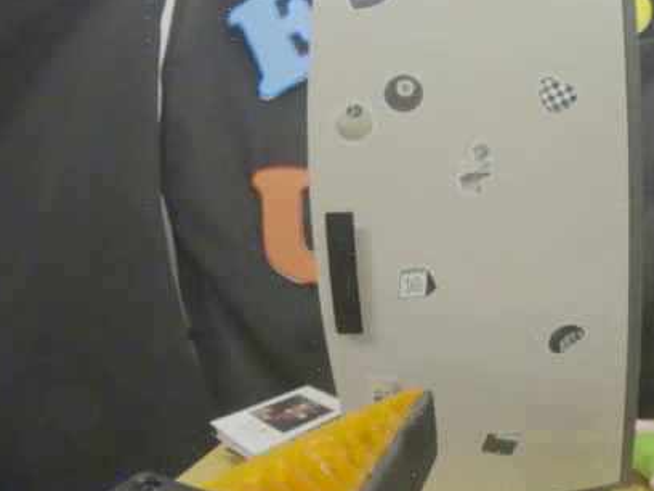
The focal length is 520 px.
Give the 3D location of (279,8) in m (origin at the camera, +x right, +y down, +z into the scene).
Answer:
(-0.159, -0.615, 1.112)

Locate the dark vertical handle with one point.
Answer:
(343, 271)

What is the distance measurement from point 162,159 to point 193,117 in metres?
0.143

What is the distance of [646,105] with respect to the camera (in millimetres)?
878

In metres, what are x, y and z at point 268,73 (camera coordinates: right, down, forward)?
(-0.160, -0.436, 1.136)

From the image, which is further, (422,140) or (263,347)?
(263,347)

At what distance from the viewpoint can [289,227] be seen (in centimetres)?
115.8

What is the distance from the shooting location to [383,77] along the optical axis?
0.459 m

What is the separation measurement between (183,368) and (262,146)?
2.145ft

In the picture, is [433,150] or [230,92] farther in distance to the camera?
[230,92]

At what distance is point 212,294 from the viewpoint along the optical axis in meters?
1.271

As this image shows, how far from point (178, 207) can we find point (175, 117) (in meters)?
0.244

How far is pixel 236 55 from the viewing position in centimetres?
119.2

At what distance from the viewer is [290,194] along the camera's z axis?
3.762 feet

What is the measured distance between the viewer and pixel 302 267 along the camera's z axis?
3.799 ft

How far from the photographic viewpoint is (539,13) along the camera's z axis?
0.423 m

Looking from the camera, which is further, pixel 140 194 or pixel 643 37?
pixel 140 194
